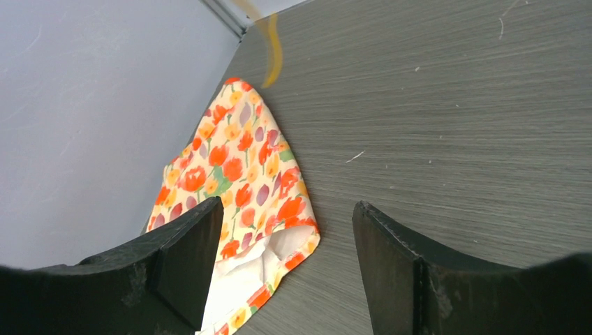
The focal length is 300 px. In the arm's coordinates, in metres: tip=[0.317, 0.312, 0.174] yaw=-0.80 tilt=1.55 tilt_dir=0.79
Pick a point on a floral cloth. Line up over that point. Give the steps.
Floral cloth: pixel (235, 165)
Where the gripper would land: (405, 285)
Gap right in the image ≈ -0.205 m
Gap up in the image ≈ 0.211 m
Image right, in the arm's axes = (cos(yaw), sin(yaw)) = (cos(-0.80), sin(-0.80)) = (0.697, -0.717)
Image up, in the arm's axes = (-sin(yaw), cos(yaw)) = (0.717, 0.697)
Move = gap right · image right + gap up · image up = -0.205 · (0.697, -0.717) + 0.211 · (0.717, 0.697) = (0.008, 0.294) m
New position = tip + move = (0.317, 0.312) + (0.008, 0.294) = (0.325, 0.606) m
Distance to move = √(0.008² + 0.294²) = 0.294 m
Lined up to begin with (within 0.02 m)? 0.294 ≥ 0.02, so no
